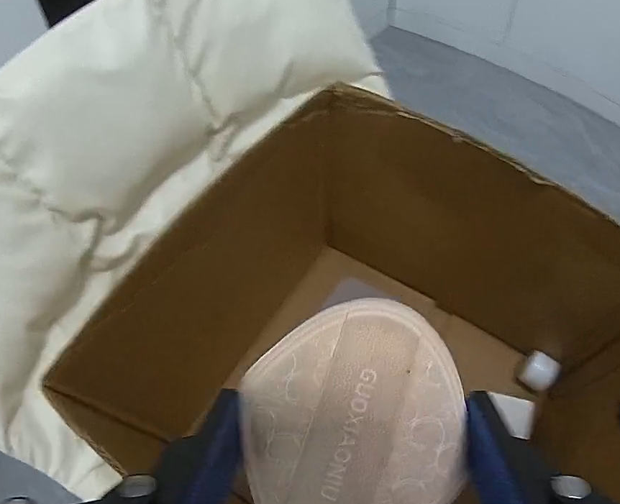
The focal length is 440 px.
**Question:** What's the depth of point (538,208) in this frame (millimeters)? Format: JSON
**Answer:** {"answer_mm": 281}

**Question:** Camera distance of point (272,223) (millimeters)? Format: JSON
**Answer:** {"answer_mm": 350}

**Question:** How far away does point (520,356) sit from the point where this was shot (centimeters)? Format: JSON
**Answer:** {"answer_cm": 41.2}

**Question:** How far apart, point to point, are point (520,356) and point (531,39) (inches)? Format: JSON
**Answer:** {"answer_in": 49.9}

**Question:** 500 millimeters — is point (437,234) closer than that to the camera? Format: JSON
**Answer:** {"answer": true}

